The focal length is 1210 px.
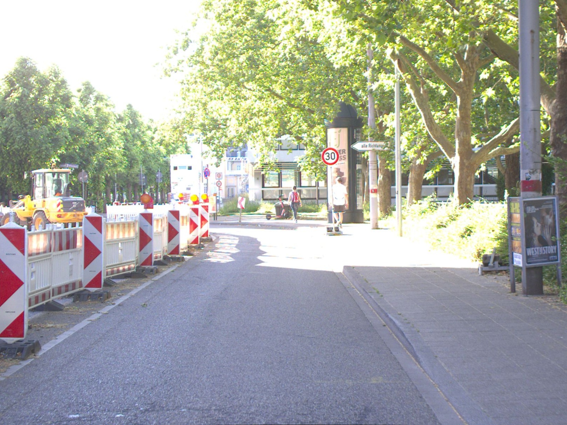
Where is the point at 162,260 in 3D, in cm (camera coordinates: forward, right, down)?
(2327, -231, 91)

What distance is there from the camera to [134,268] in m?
21.3

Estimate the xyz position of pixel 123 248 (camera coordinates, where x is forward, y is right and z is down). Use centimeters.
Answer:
(2048, -270, 60)

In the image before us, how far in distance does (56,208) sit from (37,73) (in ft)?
68.9

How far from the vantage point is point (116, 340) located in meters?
12.9

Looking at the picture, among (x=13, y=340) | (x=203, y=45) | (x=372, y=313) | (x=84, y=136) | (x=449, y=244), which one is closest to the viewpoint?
(x=13, y=340)

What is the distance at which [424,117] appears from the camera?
1556 inches

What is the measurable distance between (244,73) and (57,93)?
2518cm

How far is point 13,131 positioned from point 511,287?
5344 centimetres

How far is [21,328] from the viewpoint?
11231mm

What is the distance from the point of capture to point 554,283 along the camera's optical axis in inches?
621

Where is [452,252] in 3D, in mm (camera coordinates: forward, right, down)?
(27473, 3821, 902)

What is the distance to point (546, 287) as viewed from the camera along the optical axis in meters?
15.5

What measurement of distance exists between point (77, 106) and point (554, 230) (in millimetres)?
64884

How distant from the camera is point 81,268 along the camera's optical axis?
16775 millimetres

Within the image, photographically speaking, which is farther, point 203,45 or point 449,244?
point 203,45

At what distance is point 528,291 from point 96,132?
2458 inches

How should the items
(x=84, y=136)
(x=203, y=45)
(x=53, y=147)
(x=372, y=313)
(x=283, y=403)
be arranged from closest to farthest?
1. (x=283, y=403)
2. (x=372, y=313)
3. (x=203, y=45)
4. (x=53, y=147)
5. (x=84, y=136)

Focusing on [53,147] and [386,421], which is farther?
[53,147]

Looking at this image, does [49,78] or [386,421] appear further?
[49,78]

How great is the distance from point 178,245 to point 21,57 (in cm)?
4508

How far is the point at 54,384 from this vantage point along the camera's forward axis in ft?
32.4

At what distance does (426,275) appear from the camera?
20919mm
